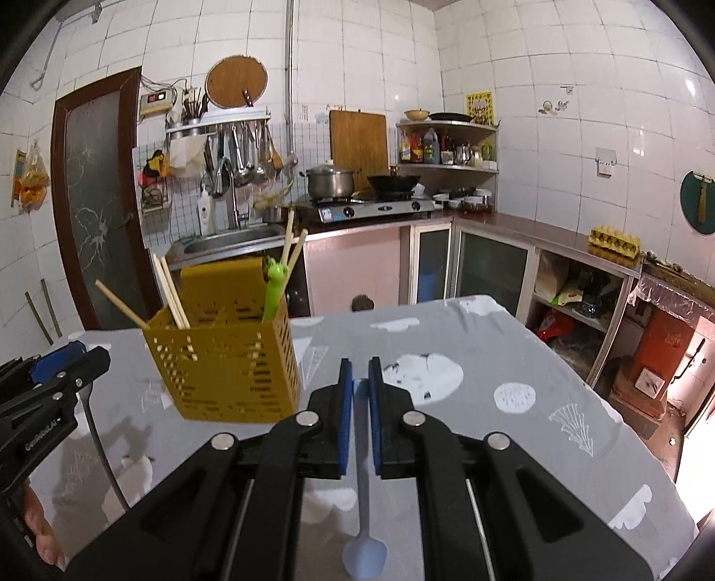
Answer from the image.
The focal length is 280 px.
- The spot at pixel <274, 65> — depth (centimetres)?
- 118.8 centimetres.
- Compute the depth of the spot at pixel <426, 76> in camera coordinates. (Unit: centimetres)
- 170.7 centimetres.
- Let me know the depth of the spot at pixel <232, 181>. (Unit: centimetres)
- 126.4 centimetres.
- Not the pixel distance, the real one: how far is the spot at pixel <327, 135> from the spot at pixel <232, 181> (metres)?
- 0.692 metres.
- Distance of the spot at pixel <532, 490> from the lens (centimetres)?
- 4.1 centimetres.
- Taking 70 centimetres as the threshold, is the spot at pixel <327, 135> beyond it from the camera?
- Yes.
